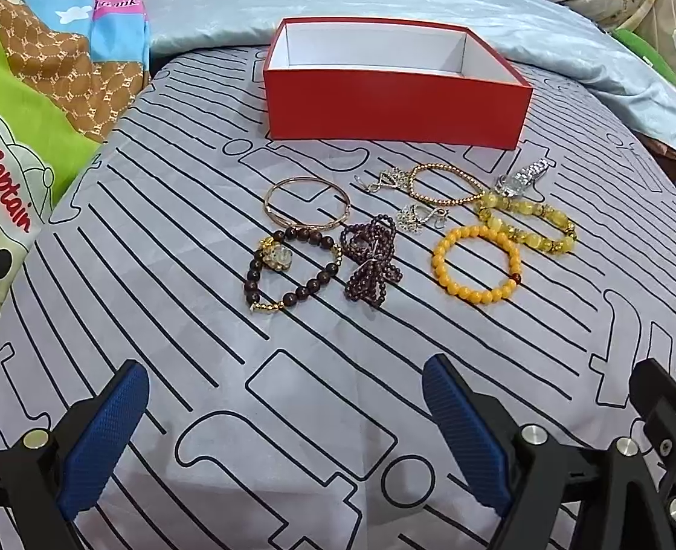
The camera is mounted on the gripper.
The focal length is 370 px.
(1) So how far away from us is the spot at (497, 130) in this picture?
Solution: 0.293 meters
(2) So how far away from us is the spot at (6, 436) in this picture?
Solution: 0.136 meters
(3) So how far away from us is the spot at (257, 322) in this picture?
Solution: 0.202 meters
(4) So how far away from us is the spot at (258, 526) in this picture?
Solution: 0.137 meters
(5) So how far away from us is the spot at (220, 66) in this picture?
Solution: 0.412 meters
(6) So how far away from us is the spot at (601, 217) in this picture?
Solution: 0.266 meters
